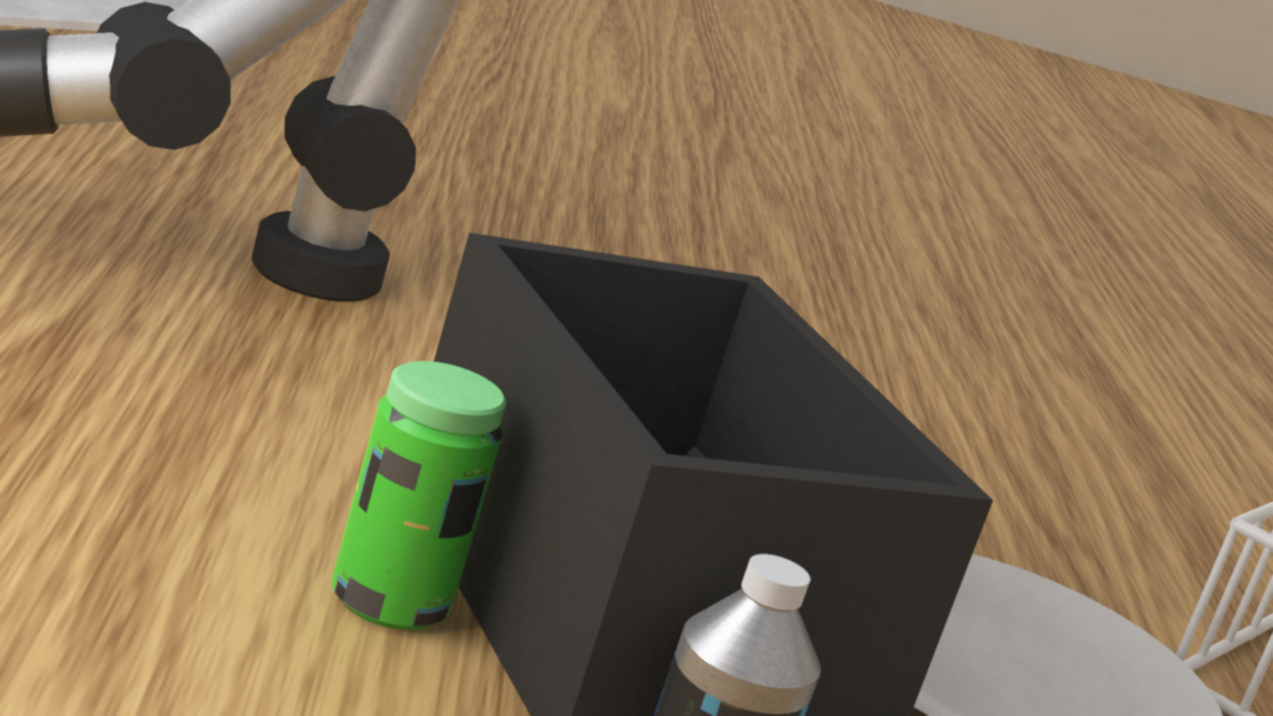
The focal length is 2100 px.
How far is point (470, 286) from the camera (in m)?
1.24
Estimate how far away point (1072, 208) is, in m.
2.60
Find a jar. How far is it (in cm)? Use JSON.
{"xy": [419, 495], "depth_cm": 110.1}
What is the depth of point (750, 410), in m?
1.30
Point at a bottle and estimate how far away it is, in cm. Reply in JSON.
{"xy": [747, 650], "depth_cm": 98.3}
